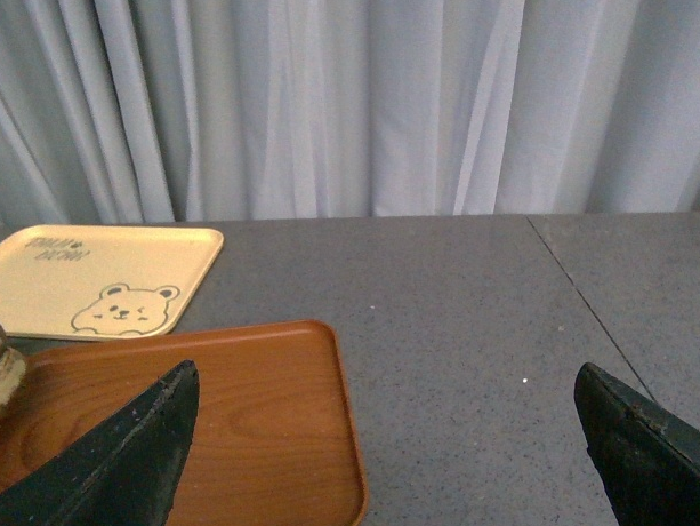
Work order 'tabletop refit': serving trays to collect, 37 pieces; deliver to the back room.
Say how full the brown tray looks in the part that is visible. Mostly empty
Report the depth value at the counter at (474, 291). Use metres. The counter at (474, 291) sits about 0.531 m away.
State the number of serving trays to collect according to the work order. 37 pieces
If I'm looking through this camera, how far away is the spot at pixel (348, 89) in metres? Approximately 0.613 m.
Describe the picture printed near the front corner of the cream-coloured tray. It is a simple line drawing of a bear's face.
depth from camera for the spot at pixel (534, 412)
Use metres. 0.383 m, roughly.
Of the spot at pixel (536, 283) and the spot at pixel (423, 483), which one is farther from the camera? The spot at pixel (536, 283), I'd say.
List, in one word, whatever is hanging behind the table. Curtain
